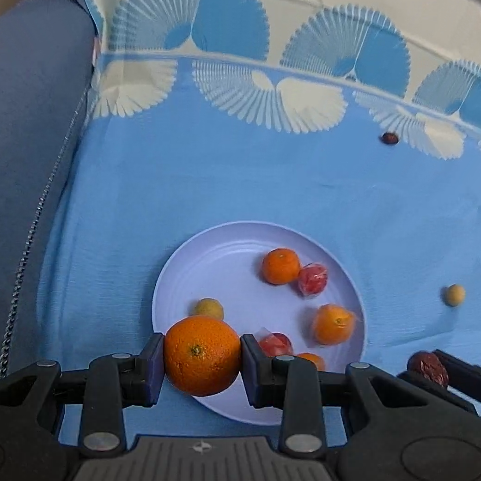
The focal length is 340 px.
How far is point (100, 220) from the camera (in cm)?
35.3
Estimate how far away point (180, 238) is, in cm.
35.6
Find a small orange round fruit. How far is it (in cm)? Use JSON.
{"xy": [200, 346], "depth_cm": 13.1}
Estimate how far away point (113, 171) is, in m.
0.397
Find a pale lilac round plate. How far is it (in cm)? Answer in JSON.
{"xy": [218, 263], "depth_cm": 33.3}
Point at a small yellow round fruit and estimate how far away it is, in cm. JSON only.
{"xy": [454, 295], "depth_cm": 32.9}
